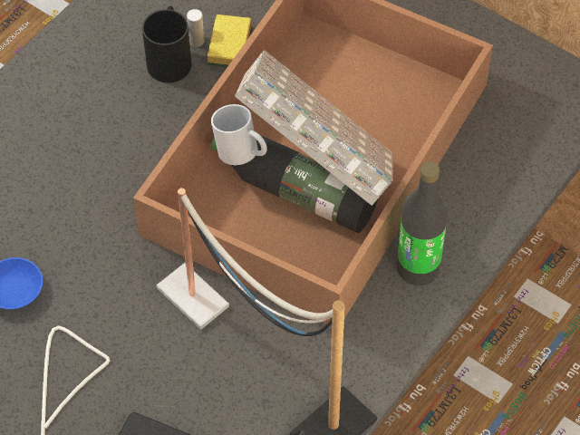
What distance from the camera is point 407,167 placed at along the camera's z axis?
2.95m

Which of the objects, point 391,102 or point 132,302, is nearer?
point 132,302

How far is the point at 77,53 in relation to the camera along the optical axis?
309.9 cm

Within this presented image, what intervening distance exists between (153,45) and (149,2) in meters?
0.22

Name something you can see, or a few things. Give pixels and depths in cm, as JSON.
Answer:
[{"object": "bowl", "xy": [18, 283], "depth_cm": 281.6}, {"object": "mug", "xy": [236, 135], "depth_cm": 278.6}]

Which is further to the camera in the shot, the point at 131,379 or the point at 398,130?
the point at 398,130

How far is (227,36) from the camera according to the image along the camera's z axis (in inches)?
121.41

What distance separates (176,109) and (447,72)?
51.7 cm

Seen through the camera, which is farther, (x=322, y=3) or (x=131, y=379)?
(x=322, y=3)

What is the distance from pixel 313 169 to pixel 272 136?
0.18m

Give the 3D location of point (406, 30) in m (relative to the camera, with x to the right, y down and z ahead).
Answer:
(0.218, -0.350, 3.026)

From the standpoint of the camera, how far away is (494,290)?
3.52 m

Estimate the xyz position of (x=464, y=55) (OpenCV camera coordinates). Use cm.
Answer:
(32.3, -30.0, 299.8)

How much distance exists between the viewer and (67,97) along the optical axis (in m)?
3.04

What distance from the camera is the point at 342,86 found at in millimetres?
3049

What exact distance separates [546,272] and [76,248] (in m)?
1.17

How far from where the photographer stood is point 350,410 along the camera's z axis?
8.756 feet

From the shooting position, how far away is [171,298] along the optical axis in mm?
2787
